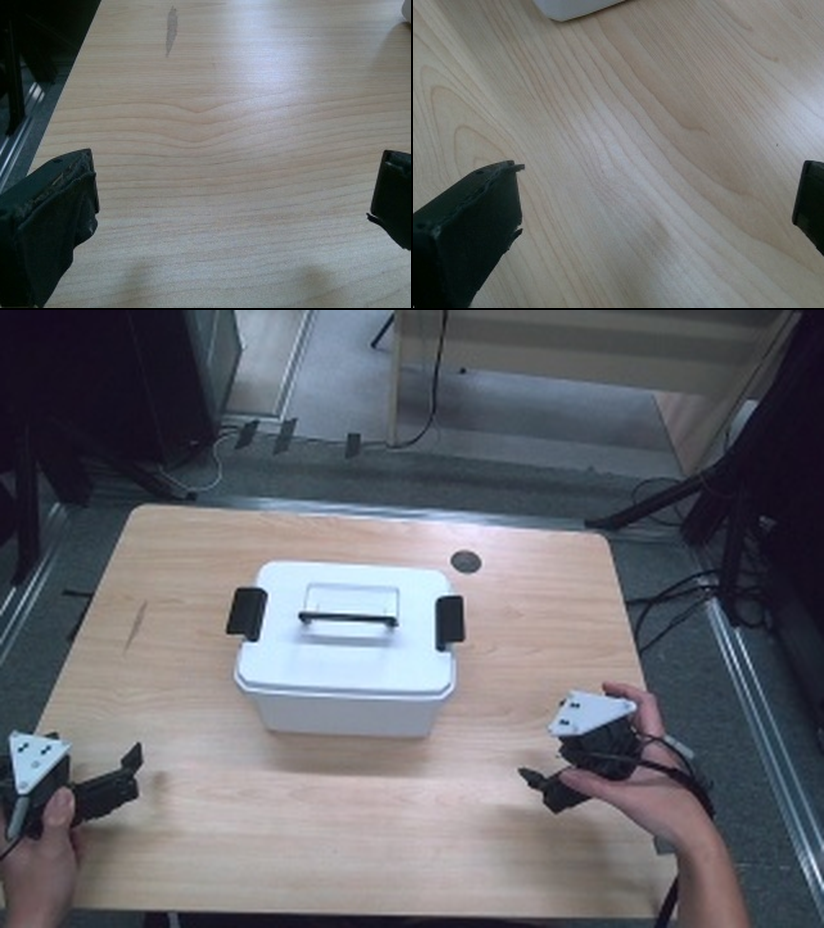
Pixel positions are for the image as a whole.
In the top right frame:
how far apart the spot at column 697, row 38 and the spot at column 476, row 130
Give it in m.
It's about 0.165 m.
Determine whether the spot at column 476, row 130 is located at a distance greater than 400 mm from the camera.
no
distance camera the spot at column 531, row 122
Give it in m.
The camera is 0.168 m from the spot at column 531, row 122.
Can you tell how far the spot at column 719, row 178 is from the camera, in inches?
About 6.9 in.
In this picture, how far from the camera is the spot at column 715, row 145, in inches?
Maybe 7.1 in.
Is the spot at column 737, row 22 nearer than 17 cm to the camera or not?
no
